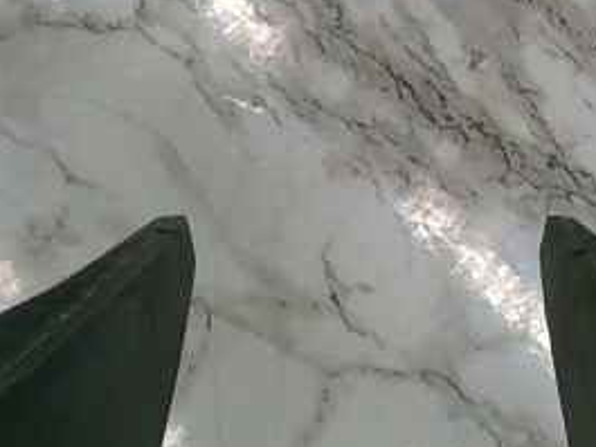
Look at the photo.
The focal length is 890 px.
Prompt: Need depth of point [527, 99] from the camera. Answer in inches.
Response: About 10.9in from the camera.

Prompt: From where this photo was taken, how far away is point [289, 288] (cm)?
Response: About 27.8cm.

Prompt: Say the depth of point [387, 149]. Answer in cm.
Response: About 27.6cm from the camera.

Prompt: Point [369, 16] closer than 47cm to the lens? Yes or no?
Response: yes

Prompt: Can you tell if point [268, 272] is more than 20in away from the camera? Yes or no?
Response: no

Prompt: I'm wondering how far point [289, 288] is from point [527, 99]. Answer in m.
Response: roughly 0.096m

